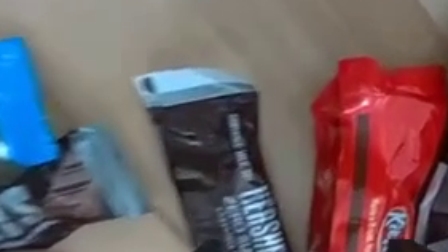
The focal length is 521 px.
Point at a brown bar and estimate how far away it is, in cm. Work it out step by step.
Position in the image: (235, 214)
Edge pixels: (181, 208), (267, 176)
Size in pixels = √((267 - 181)² + (208 - 176)²) = 92 px
True size ≈ 2.5 cm
Distance = focal length × true size / size in pixels = 521 × 2.5 / 92 = 14.2 cm
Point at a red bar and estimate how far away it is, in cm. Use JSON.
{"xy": [362, 198], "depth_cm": 12.7}
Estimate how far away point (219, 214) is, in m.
0.14
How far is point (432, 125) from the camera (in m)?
0.13
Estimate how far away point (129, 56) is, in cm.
13.7
